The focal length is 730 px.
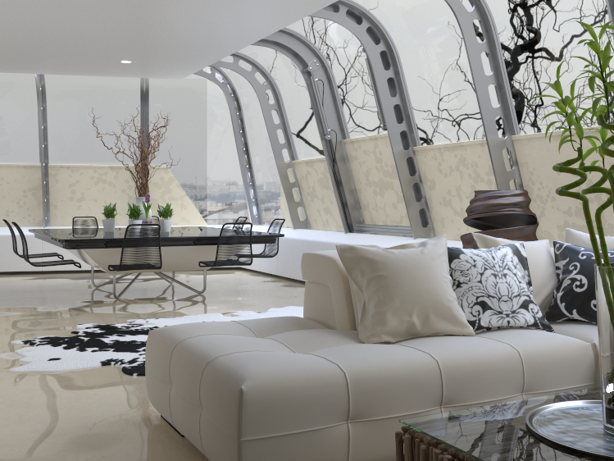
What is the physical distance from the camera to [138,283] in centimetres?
1016

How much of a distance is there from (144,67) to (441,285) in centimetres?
702

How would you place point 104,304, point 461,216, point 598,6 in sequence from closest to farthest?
point 598,6, point 461,216, point 104,304

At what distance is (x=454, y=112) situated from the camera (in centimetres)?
724

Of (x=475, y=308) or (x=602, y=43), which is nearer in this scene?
(x=475, y=308)

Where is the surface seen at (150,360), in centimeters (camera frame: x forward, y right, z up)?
(380, -81, -67)

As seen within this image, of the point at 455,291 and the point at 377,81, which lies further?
the point at 377,81

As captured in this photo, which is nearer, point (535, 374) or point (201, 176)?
point (535, 374)

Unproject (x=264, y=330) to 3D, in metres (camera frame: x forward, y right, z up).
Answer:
(3.80, -0.22, -0.52)

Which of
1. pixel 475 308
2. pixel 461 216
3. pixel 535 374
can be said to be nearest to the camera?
pixel 535 374

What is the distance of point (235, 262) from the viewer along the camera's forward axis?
8126 mm

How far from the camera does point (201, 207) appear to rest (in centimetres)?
1238

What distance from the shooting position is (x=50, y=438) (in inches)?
140

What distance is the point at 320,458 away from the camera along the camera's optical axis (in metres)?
2.86

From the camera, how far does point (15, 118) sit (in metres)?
11.3

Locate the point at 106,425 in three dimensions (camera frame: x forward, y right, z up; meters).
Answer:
(3.76, -1.02, -0.99)

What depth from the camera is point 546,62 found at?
6.01 m

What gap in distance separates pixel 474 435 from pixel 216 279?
8621 millimetres

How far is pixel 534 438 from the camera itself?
2218 millimetres

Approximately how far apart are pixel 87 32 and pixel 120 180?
4.57 metres

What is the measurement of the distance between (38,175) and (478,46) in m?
7.81

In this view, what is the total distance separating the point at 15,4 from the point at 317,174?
4.72 meters

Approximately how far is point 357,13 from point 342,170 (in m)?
2.25
